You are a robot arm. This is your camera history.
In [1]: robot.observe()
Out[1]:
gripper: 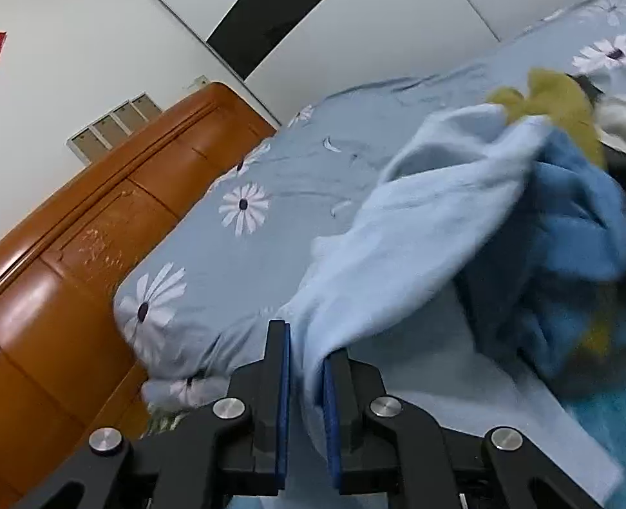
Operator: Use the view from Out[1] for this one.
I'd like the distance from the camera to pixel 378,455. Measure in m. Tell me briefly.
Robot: That's 0.070 meters.
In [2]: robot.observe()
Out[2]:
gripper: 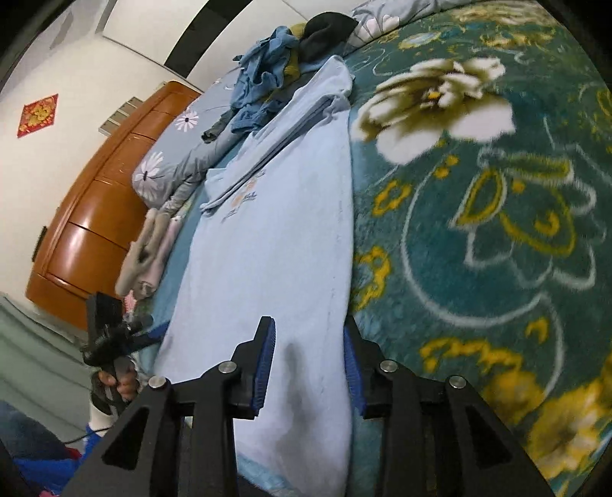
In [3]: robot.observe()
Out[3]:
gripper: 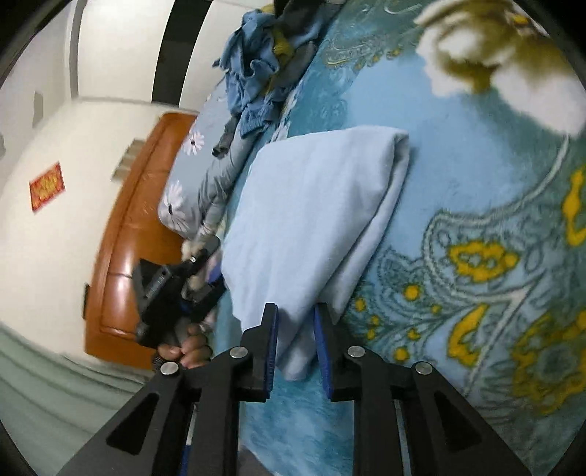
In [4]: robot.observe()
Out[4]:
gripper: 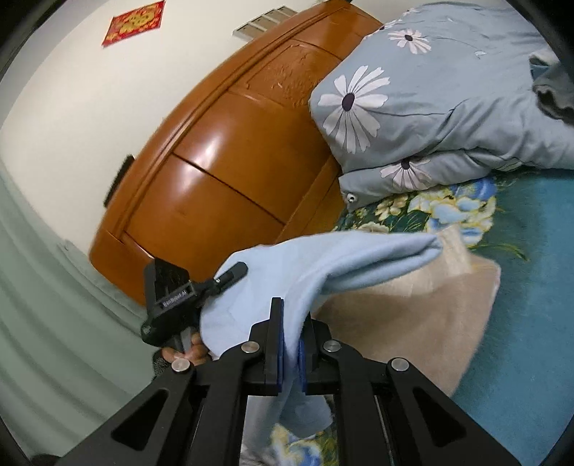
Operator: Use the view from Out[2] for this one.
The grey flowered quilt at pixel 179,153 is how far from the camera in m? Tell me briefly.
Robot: Somewhere near 0.802 meters.
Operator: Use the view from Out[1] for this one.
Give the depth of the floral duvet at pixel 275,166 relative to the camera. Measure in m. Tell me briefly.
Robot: The camera is 1.061 meters from the floral duvet at pixel 275,166.
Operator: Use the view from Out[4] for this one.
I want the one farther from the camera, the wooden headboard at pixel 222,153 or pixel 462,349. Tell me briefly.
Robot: Looks like the wooden headboard at pixel 222,153.
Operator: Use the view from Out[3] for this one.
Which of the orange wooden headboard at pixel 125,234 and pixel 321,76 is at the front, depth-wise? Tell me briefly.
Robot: Pixel 321,76 is nearer the lens.
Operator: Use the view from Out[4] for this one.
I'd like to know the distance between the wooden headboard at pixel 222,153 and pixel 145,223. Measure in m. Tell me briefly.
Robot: About 0.282 meters apart.
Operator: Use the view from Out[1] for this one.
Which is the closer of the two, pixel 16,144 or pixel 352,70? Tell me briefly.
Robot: Pixel 16,144, I think.
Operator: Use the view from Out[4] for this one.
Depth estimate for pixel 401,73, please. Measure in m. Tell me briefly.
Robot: I'd estimate 0.351 meters.
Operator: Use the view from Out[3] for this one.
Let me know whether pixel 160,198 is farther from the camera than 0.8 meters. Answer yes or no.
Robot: Yes.
